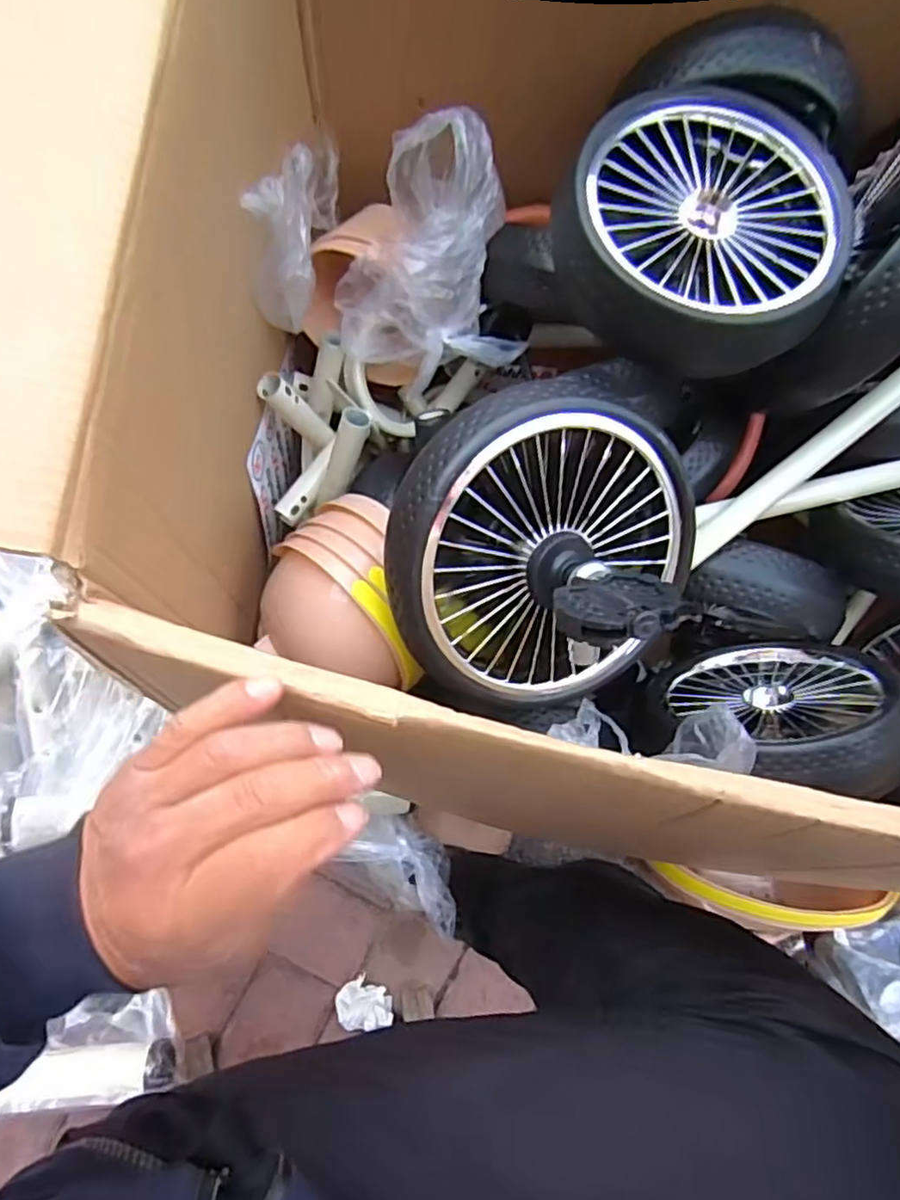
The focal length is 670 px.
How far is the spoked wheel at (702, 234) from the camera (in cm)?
50.0
